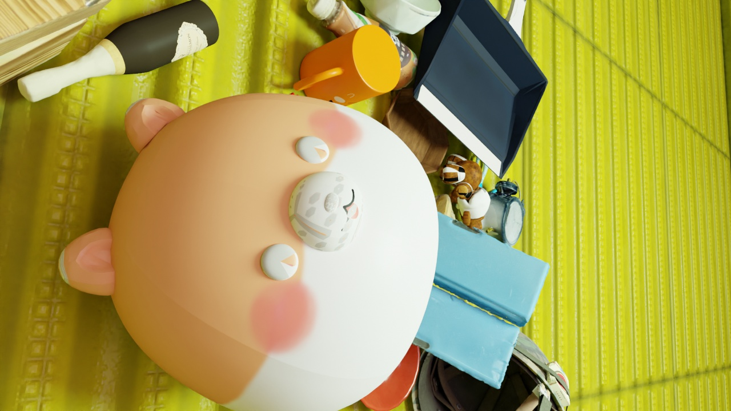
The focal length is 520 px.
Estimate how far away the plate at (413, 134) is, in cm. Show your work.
Edge pixels: (392, 100), (443, 159)
Physical size ≈ 11.2 cm
Apparent size = √((443 - 392)² + (159 - 100)²) = 78 px
Depth = focal length · physical size / apparent size = 520 · 11.2 / 78 = 74.7 cm
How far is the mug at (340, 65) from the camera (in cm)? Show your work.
Edge pixels: (295, 90), (394, 44)
Physical size ≈ 12.7 cm
Apparent size = √((394 - 295)² + (90 - 44)²) = 109 px
Depth = focal length · physical size / apparent size = 520 · 12.7 / 109 = 60.6 cm
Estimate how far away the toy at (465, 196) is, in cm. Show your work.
Edge pixels: (453, 153), (481, 229)
Physical size ≈ 12.1 cm
Apparent size = √((481 - 453)² + (229 - 153)²) = 81 px
Depth = focal length · physical size / apparent size = 520 · 12.1 / 81 = 77.7 cm
